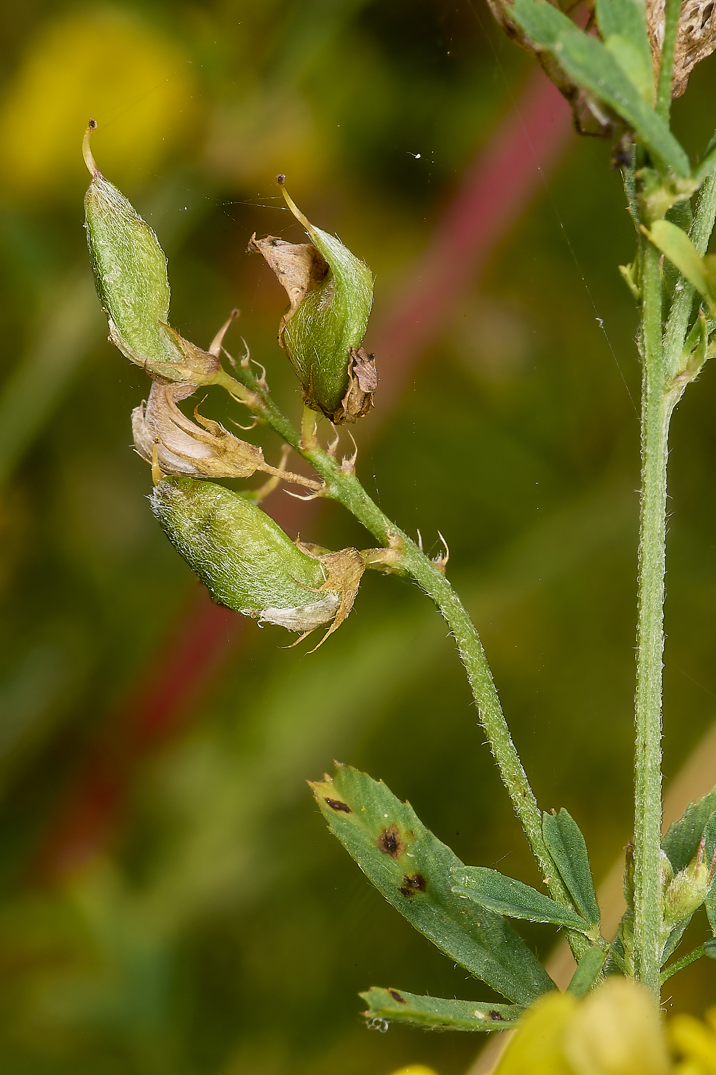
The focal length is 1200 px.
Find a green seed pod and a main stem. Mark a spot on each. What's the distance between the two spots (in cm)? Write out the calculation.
Green seed pod: at (136, 285), depth ≈ 4.2 cm
Main stem: at (650, 633), depth ≈ 4.0 cm
Difference in the image plane ≈ 2.1 cm
Depth difference = 4.2 - 4.0 = 0.2 cm
Straight-line distance = √(difference in the image plane² + depth difference²) = √(2.1² + 0.2²) = 2.1 cm
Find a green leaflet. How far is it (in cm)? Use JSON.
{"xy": [425, 884], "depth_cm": 4.7}
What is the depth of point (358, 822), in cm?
4.9
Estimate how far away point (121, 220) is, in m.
0.042
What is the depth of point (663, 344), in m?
0.041
